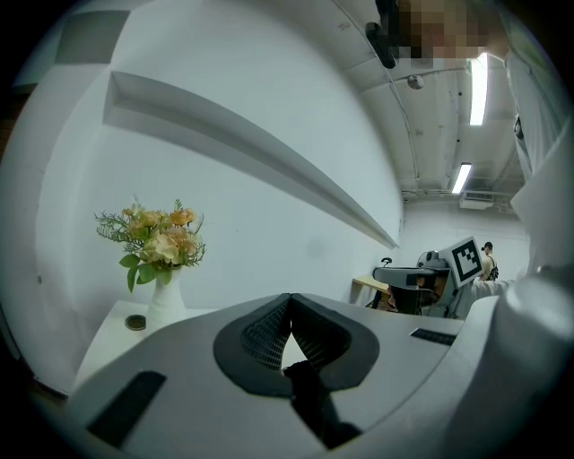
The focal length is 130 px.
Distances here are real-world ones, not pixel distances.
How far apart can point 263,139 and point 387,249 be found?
3458 mm

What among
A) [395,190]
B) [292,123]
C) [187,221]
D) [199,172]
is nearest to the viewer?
[187,221]

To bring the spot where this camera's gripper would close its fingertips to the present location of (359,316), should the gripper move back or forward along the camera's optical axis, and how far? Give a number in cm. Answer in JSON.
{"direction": "back", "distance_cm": 4.3}

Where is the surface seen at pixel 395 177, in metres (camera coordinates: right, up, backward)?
(2.264, 1.074, -2.341)

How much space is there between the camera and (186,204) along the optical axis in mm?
476

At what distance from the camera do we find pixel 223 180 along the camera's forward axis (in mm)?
564

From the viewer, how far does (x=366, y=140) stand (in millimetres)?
1197

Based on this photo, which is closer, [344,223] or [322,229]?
[322,229]

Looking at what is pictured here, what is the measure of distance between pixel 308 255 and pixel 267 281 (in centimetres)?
35.6

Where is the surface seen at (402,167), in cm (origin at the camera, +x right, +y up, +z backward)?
(259.0, 139.7, -238.8)

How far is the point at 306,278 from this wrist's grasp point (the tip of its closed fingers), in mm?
932

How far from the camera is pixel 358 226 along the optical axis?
58.68 inches

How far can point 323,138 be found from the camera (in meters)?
0.727

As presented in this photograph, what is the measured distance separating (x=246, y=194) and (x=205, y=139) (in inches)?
12.51

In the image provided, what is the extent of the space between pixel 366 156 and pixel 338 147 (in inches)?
23.37

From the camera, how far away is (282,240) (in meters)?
0.806

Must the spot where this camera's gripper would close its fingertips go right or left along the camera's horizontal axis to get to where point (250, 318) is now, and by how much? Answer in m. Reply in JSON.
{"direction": "left", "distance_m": 0.030}

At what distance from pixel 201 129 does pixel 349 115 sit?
120.0 cm

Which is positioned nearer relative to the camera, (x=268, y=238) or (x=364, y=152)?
(x=268, y=238)

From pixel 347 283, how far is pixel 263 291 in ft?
3.768

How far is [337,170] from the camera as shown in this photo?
84.5 centimetres

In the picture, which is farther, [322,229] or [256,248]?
[322,229]

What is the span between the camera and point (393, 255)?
133.99 inches

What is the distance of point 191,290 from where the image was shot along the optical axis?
50.2cm

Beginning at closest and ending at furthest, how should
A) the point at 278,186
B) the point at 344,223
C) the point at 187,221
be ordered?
the point at 187,221
the point at 278,186
the point at 344,223

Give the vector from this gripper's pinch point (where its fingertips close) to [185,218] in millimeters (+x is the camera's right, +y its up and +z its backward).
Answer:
(-205, 73, -113)

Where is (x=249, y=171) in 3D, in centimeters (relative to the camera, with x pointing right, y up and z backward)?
(-19.2, 28.5, -63.6)
